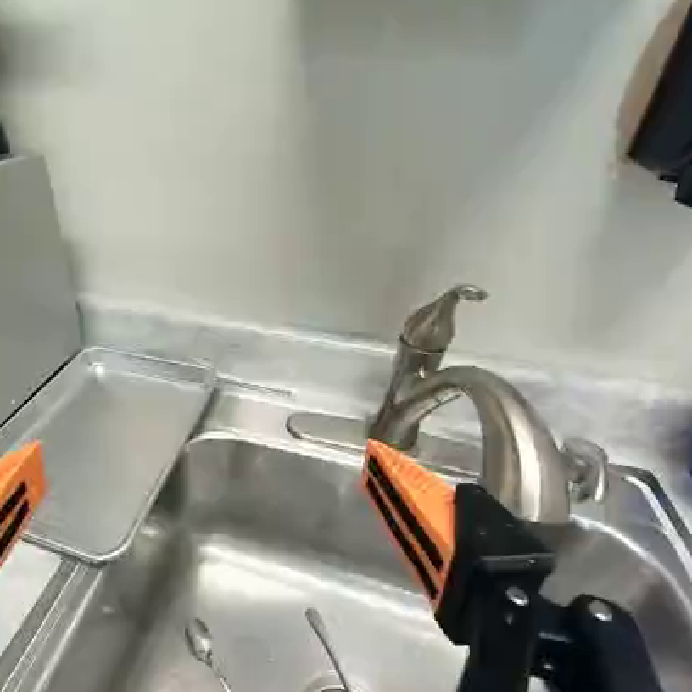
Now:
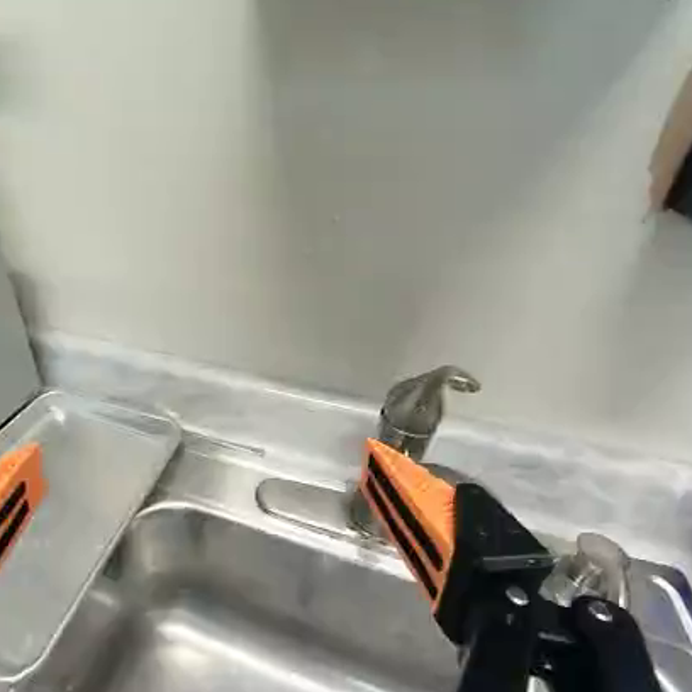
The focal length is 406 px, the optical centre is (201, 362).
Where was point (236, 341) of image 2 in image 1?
[265, 293]
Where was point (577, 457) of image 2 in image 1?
[562, 377]
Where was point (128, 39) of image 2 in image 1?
[178, 21]
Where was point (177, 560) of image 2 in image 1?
[216, 489]
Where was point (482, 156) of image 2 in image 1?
[482, 118]
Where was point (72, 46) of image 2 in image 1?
[126, 27]
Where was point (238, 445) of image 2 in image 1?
[268, 388]
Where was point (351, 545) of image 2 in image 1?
hidden
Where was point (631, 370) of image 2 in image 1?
[605, 298]
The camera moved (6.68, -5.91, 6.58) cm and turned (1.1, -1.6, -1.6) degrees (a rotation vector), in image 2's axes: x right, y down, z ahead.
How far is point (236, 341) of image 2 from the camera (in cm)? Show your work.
Same point in image 1: (265, 293)
Lens distortion: small
Without the rotation = (265, 293) rotated by (-1.1, 1.6, 1.6) degrees = (278, 303)
Shift in x = 278 - 236 = 42 px
Pixels from centre = 278 - 201 = 77 px
Depth = (focal length * move right - pixels from centre * move ahead) / shift = (406 * 6.68 - 77 * 6.58) / 42 = (2712.08 - 506.66) / 42 = 2205.42 / 42 = 52.5 cm
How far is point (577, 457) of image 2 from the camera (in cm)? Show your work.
Same point in image 1: (562, 377)
Lens distortion: small
Without the rotation = (562, 377) rotated by (-1.1, 1.6, 1.6) degrees = (583, 396)
Shift in y = 396 - 457 = -61 px
Pixels from centre = 396 - 362 = 34 px
Depth = (focal length * move down - pixels from centre * move ahead) / shift = (406 * (-5.91) - 34 * 6.58) / (-61) = (-2399.46 - 223.72) / (-61) = -2623.18 / (-61) = 43.0 cm
